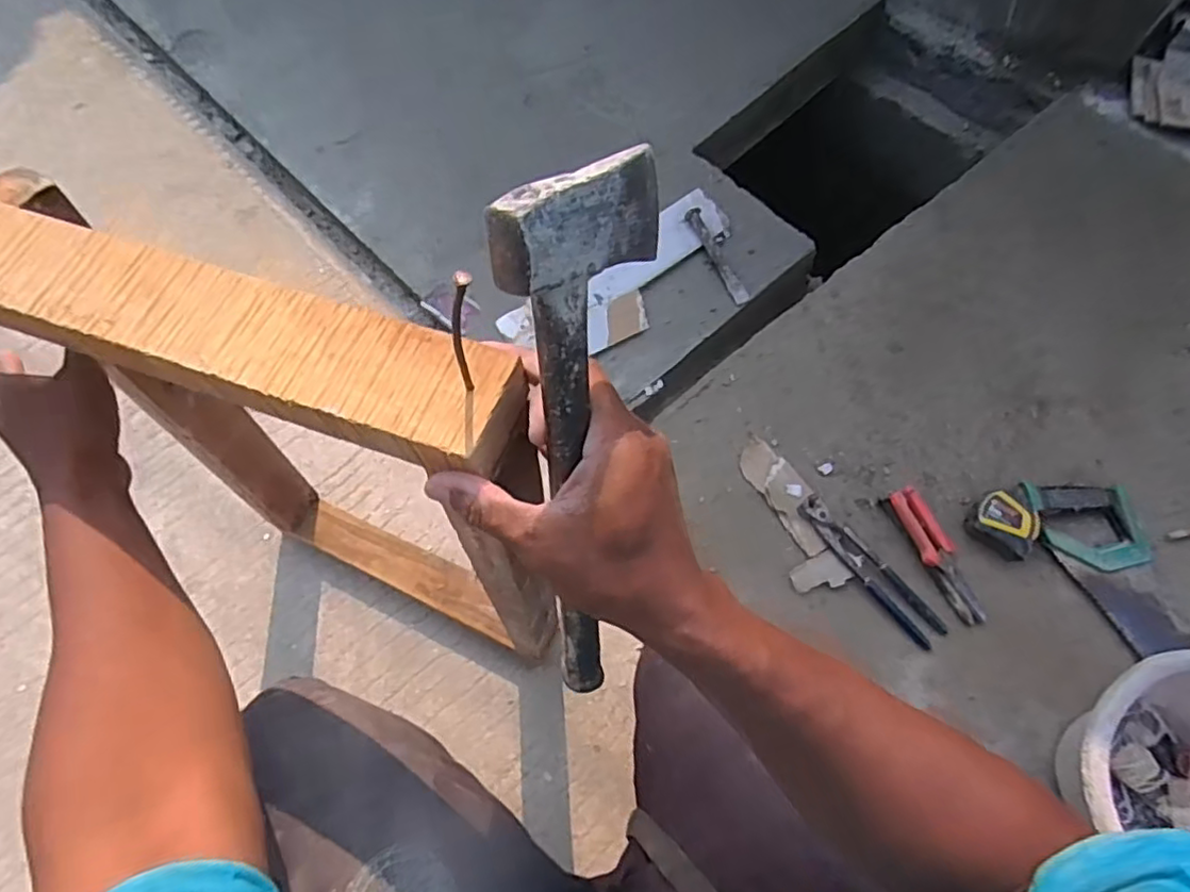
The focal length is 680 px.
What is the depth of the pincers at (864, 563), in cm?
83.8
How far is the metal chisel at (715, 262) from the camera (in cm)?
101.2
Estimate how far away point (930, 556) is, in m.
0.830
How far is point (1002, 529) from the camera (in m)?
0.823
